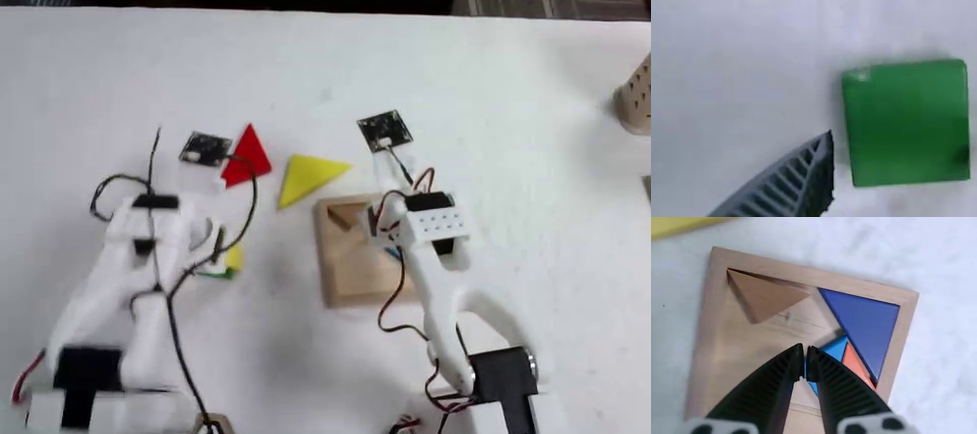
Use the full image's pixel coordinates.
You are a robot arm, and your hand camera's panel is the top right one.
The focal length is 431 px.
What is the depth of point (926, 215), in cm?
14.0
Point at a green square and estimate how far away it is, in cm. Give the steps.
Location: (906, 121)
Opposite edges: (844, 127), (968, 118)
Size in pixels = √((968 - 844)² + (127 - 118)²) = 124 px
True size ≈ 3.6 cm
Distance = focal length × true size / size in pixels = 431 × 3.6 / 124 = 12.5 cm
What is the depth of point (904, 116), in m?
0.124
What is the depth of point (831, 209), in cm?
14.0
